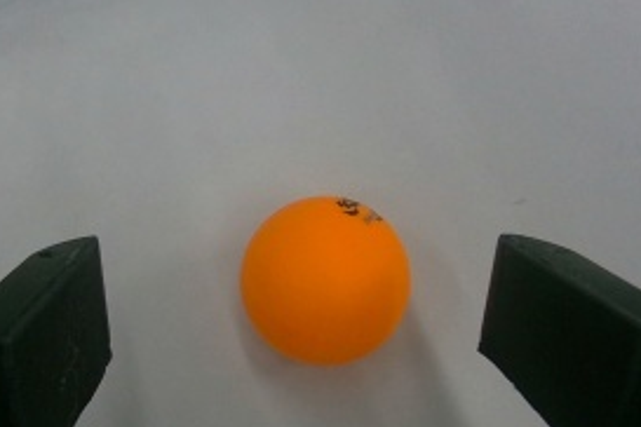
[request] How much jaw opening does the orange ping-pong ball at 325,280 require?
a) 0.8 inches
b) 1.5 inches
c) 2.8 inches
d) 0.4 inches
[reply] b
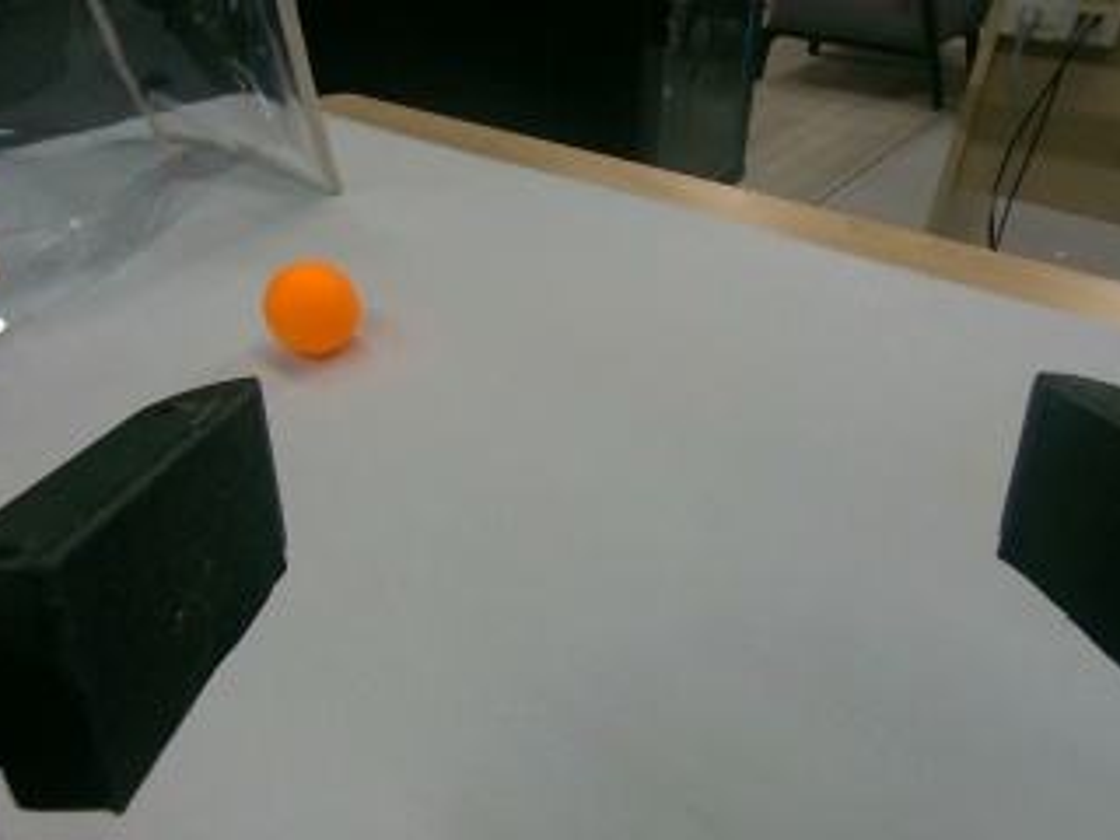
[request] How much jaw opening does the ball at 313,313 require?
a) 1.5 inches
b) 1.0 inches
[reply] a
